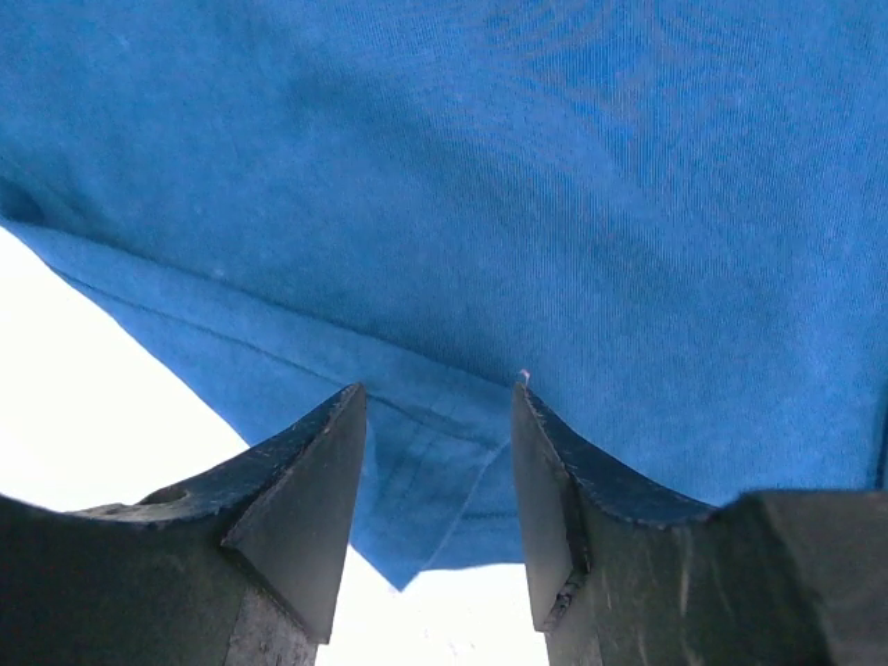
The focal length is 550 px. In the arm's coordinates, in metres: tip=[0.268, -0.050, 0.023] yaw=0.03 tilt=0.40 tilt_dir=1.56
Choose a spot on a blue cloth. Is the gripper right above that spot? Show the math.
Blue cloth: at (620, 201)
Going straight down, the gripper lands at: (435, 379)
Error right in the image ≈ 0.048 m
Error up in the image ≈ 0.050 m
Image right, in the arm's axes = (cos(yaw), sin(yaw)) = (cos(0.03), sin(0.03)) = (1.000, 0.030)
Image up, in the arm's axes = (-sin(yaw), cos(yaw)) = (-0.030, 1.000)
Move = error right * image right + error up * image up = 0.048 * (1.000, 0.030) + 0.050 * (-0.030, 1.000) = (0.046, 0.051) m
Target = tip + move = (0.268, -0.050) + (0.046, 0.051) = (0.314, 0.001) m
Distance to move = sqrt(0.046^2 + 0.051^2) = 0.069 m
Lined up (within 0.02 m)? 0.069 >= 0.02, so no
